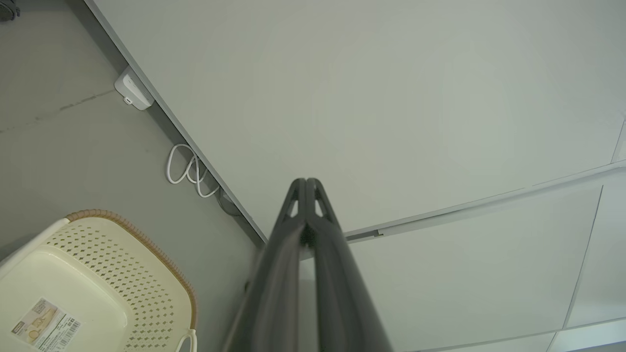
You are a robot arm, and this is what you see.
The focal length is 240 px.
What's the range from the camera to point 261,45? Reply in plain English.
Around 55.7 cm.

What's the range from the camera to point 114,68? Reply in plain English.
Around 61.5 cm.

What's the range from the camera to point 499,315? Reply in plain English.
Around 119.7 cm.

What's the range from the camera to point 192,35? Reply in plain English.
Around 55.0 cm.

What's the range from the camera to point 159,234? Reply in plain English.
Around 59.4 cm.

